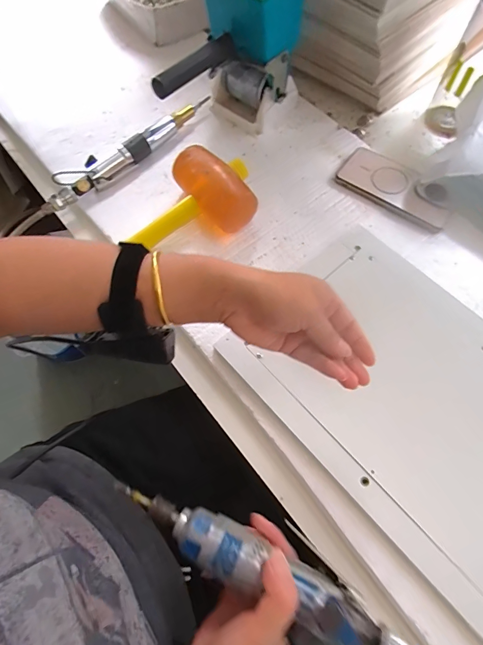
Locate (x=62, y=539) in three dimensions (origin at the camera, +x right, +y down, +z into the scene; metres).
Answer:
(-0.126, 0.152, 0.260)

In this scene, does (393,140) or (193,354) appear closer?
(193,354)

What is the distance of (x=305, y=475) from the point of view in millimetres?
386

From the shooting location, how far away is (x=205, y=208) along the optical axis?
1.615ft

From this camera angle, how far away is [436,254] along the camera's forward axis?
49.1cm

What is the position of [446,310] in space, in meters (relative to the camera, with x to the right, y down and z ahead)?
(0.251, -0.015, 0.455)

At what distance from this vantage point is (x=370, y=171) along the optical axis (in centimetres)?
54.1

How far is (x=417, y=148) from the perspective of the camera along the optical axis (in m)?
0.602

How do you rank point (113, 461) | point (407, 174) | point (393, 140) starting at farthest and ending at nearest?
point (393, 140) > point (407, 174) > point (113, 461)

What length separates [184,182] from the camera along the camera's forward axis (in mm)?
490

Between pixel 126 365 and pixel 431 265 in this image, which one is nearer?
pixel 431 265

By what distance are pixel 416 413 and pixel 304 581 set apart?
250 millimetres

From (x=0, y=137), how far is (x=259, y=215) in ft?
1.540

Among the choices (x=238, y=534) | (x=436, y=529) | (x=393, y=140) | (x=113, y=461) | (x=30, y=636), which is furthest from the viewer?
(x=393, y=140)

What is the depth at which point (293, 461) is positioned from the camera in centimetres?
39.2

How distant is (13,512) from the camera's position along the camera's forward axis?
227 millimetres

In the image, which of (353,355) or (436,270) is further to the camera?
(436,270)

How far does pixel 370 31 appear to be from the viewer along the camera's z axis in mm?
507

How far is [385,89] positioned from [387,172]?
15.6 centimetres

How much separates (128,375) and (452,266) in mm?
1135

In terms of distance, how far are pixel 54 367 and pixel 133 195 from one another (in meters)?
0.958

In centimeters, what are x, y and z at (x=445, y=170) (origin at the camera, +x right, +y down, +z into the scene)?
(26.1, -19.4, 47.6)

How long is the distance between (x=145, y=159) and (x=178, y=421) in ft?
1.288
